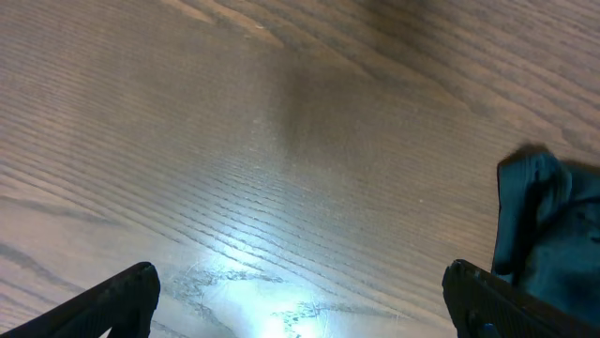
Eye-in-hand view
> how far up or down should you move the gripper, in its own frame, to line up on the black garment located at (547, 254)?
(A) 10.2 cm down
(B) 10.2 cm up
A
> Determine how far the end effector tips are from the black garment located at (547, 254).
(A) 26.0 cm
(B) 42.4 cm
A
